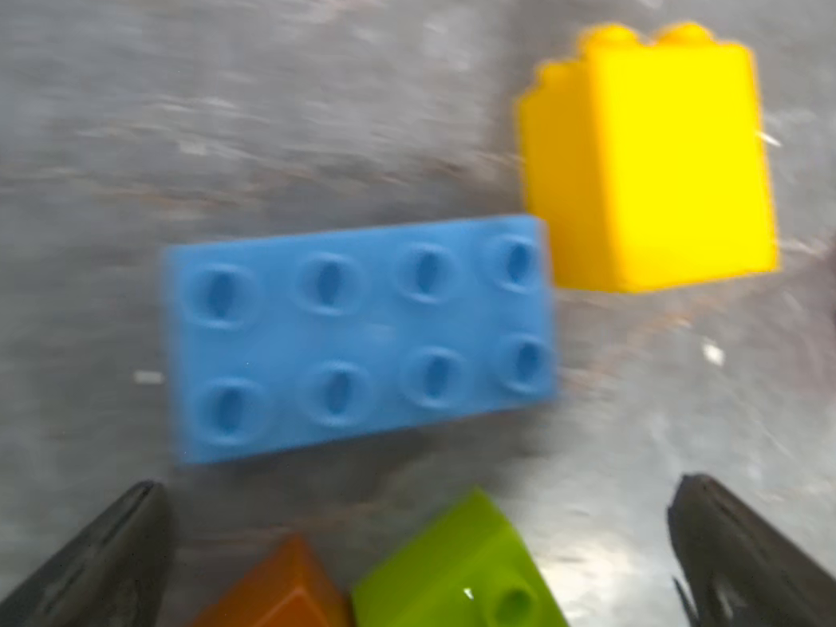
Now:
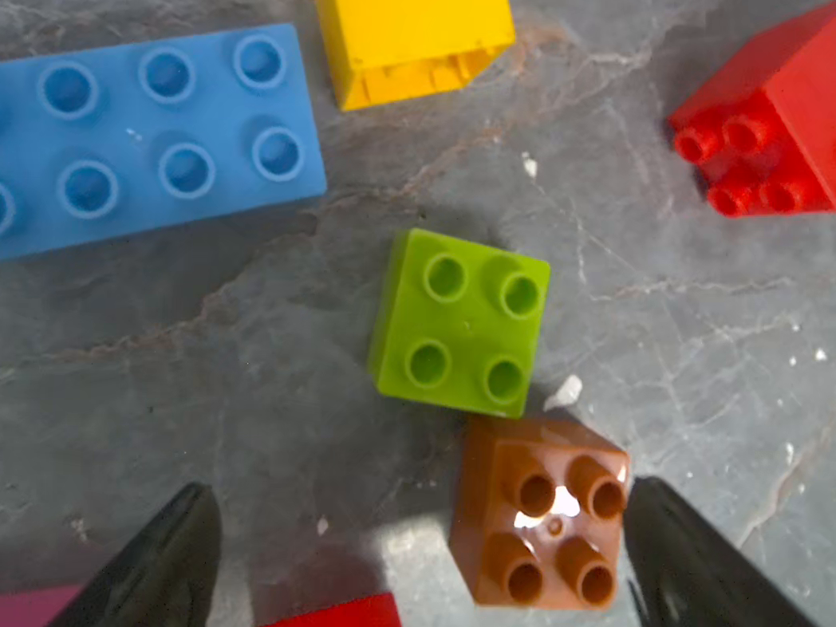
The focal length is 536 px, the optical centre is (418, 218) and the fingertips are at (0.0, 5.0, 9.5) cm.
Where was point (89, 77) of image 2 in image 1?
[349, 271]
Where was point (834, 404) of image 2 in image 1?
out of view
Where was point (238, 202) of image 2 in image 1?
[475, 407]
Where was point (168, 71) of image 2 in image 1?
[425, 267]
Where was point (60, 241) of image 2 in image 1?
[292, 441]
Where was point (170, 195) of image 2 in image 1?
[413, 401]
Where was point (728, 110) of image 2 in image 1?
out of view
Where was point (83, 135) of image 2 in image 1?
[337, 332]
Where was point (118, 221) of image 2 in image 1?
[357, 426]
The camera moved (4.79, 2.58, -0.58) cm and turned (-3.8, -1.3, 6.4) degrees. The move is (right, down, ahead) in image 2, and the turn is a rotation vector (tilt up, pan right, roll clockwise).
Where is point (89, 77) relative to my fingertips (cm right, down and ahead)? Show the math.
In image 1: (349, 271)
Lens distortion: small
With the camera's turn undone = (349, 271) rotated by (3.8, 1.3, -6.4) degrees = (366, 242)
Shift in x = 366 - 89 = 277 px
Pixels from centre = 366 - 418 = -52 px
Depth = (focal length × move right - pixels from centre × move ahead) / shift = (536 × 4.79 - (-52) × (-0.58)) / 277 = (2567.44 - 30.16) / 277 = 2537.28 / 277 = 9.2 cm
Right of the camera = (x - centre x) × depth / focal length = (89 - 418) × 9.2 / 536 = -5.6 cm
Down from the camera = (y - centre y) × depth / focal length = (77 - 218) × 9.2 / 536 = -2.4 cm
Offset = (right, down, depth) - fingertips = (-5.6, -2.4, 9.2) - (0.0, 5.0, 9.5) = (-5.6, -7.4, -0.3) cm
Is that point where the fingertips would close? no
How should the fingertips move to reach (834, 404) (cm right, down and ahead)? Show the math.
In image 1: out of view, so can't triangulate
Depth ≈ 15.3 cm
Right of the camera ≈ 11.9 cm
Down from the camera ≈ 5.0 cm
Offset = (right, down, depth) - fingertips = (11.9, 5.0, 15.3) - (0.0, 5.0, 9.5) = (11.9, 0.0, 5.8) cm
Is that point where the fingertips would close? no
